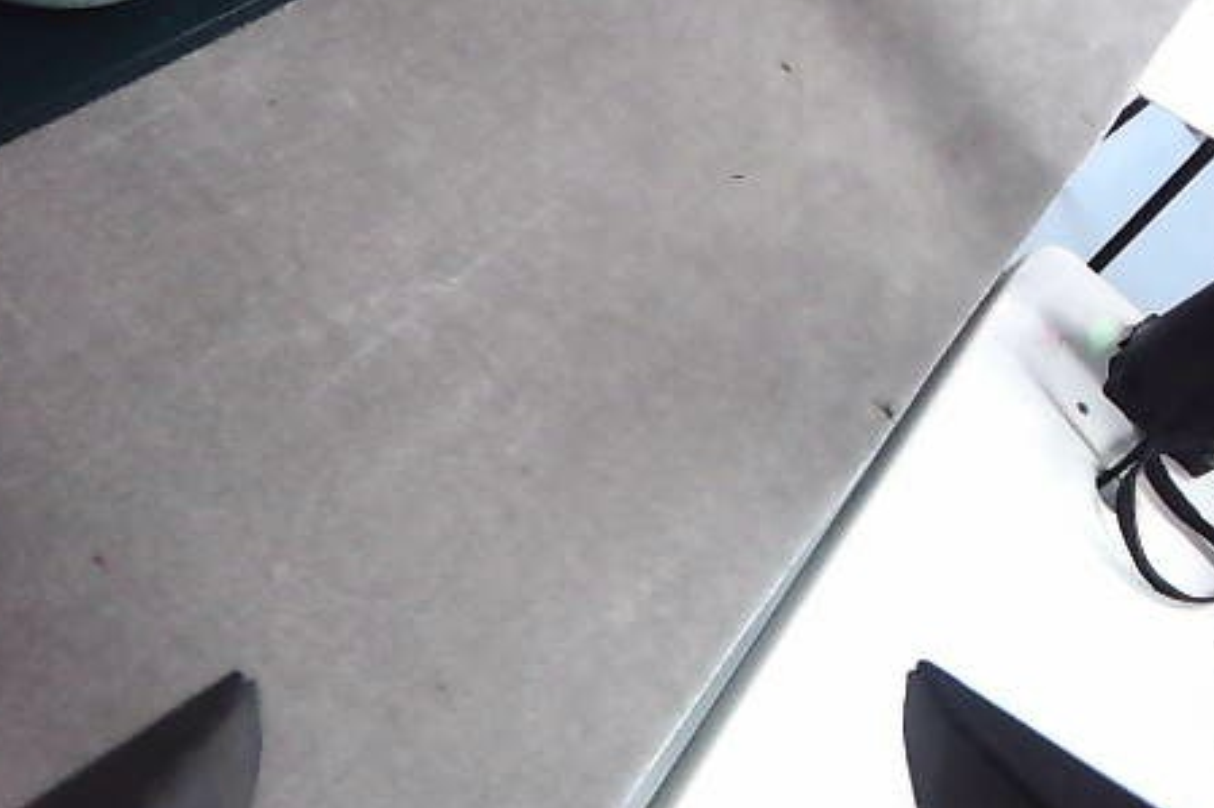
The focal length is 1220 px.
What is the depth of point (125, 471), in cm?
32.6
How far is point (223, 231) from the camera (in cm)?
37.0
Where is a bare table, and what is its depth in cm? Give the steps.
Pixel: (512, 298)
Edge pixels: (71, 116), (759, 604)
Size in the image = √((759 − 71)² + (604 − 116)²) = 843 px
Physical size ≈ 25.9 cm
Distance = focal length × physical size / size in the image = 1220 × 25.9 / 843 = 37.5 cm
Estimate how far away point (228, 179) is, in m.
0.38
